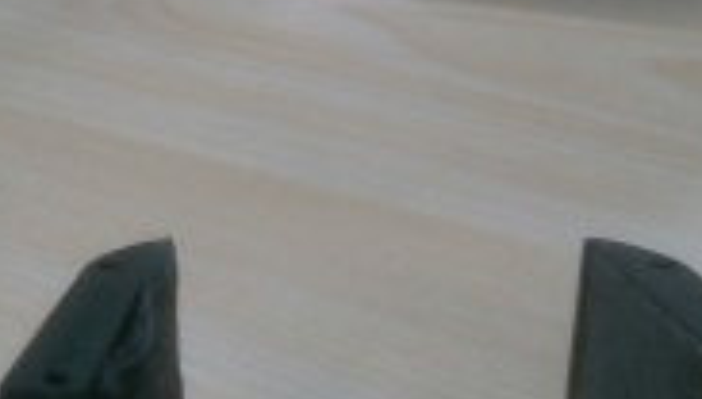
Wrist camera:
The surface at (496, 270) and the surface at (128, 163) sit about 9.5 cm from each other.
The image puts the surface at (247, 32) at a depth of 23.9 cm.
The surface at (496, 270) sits 15.8 cm from the camera.
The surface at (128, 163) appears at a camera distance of 20.2 cm.
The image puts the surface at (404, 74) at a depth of 21.1 cm.
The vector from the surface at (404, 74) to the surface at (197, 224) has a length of 6.7 cm.
